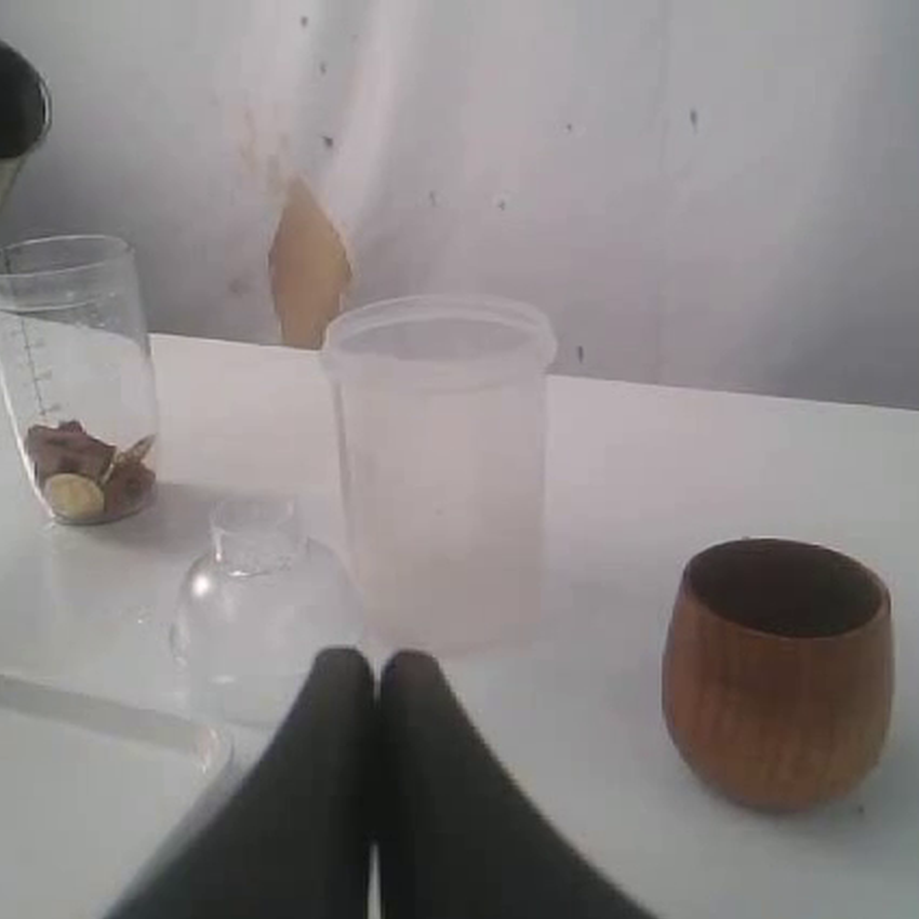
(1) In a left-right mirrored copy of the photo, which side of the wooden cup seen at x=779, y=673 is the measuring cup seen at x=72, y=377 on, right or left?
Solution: right
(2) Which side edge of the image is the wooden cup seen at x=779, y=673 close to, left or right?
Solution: right
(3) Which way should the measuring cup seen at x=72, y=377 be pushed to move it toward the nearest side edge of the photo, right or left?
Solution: left
